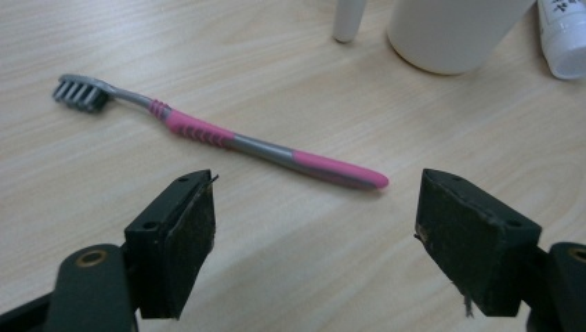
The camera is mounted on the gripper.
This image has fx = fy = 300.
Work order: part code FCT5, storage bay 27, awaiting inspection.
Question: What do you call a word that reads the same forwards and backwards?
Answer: A palindrome

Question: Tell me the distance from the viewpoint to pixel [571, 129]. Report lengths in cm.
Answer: 18.4 cm

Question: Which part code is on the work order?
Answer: The part code on the work order is FCT5.

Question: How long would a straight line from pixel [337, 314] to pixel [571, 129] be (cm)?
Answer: 18.5 cm

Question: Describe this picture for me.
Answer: A pink and grey toothbrush lies on a light wood-grain table between two dark gripper fingers, with a few white items partly visible along the top edge.

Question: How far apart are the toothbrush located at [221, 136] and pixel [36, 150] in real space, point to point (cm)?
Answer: 9.3 cm

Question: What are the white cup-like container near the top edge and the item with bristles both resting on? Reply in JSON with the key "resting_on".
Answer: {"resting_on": "table"}

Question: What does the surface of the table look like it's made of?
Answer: It looks like pale wood, or a laminate with a wood-grain finish.

